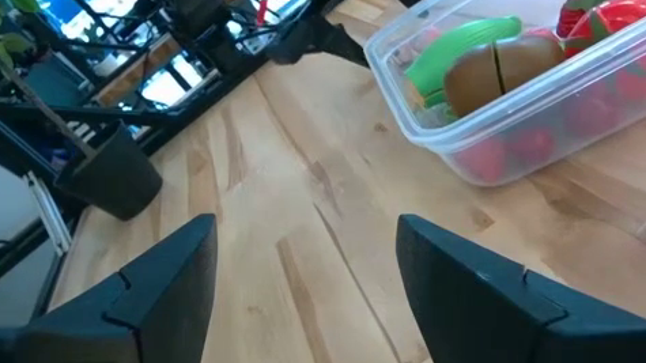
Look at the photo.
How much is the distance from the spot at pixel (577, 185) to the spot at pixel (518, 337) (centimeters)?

21.4 centimeters.

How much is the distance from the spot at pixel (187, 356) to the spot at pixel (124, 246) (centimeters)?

50.2 centimeters.

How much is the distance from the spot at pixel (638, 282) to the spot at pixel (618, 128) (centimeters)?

9.1 centimeters.

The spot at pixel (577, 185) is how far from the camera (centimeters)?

25.2 centimeters.

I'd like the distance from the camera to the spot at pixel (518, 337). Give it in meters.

0.068 meters.

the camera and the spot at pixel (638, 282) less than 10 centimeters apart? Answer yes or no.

No.

